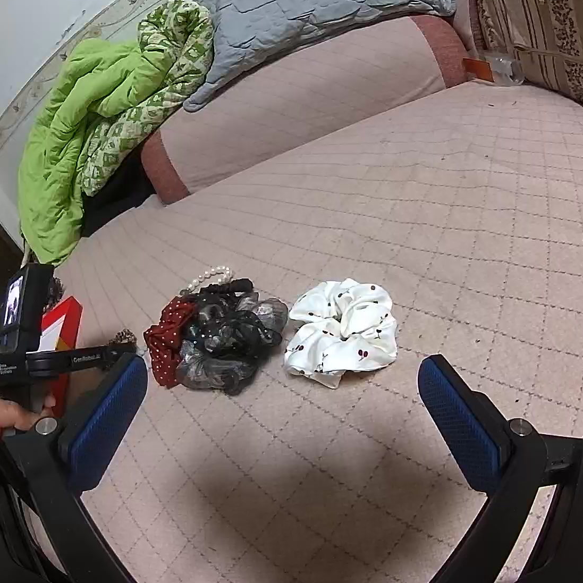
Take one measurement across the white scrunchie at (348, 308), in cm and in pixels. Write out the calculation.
True size ≈ 6.9 cm
Edge pixels: (295, 333), (395, 333)
Apparent size = 395 - 295 = 100 px
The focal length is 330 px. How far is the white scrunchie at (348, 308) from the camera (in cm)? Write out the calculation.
Distance = focal length * true size / apparent size = 330 * 6.9 / 100 = 22.8 cm
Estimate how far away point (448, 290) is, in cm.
22.7
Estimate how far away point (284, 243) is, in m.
0.382
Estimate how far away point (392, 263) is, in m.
0.279
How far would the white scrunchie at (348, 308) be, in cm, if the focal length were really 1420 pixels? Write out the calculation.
Distance = focal length * true size / apparent size = 1420 * 6.9 / 100 = 98.0 cm
